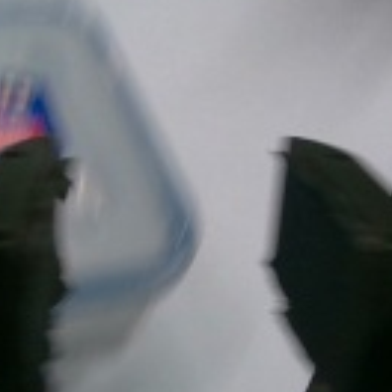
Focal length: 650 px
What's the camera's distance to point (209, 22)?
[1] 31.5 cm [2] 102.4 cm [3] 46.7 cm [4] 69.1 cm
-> [1]
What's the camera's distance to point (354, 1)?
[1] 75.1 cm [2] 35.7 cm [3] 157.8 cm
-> [2]
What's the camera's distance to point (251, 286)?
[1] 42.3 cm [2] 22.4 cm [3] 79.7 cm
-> [2]
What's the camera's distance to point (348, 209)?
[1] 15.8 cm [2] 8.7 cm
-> [2]
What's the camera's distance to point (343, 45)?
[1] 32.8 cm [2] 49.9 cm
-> [1]
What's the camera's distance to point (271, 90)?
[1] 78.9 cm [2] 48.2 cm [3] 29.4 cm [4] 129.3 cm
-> [3]
